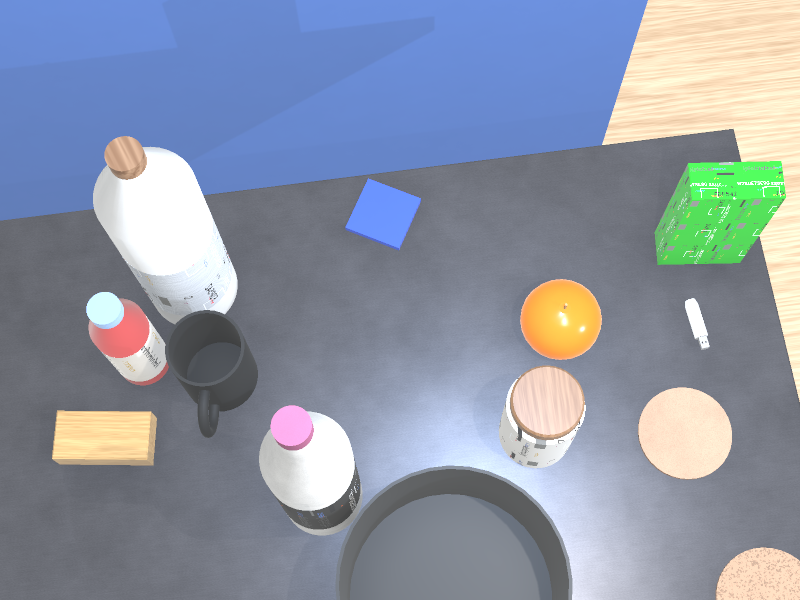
Find the distance between point (595, 238) and the camera.
Maybe 124.7 cm.
Let me know the depth of the mug at pixel (208, 360).
I'd estimate 120.8 cm.
The bottle at pixel (311, 470) or the plug at pixel (697, 323): which one is nearer the camera?
The bottle is the nearer one.
Estimate depth: the box at pixel (719, 211).
110.6 cm or so.
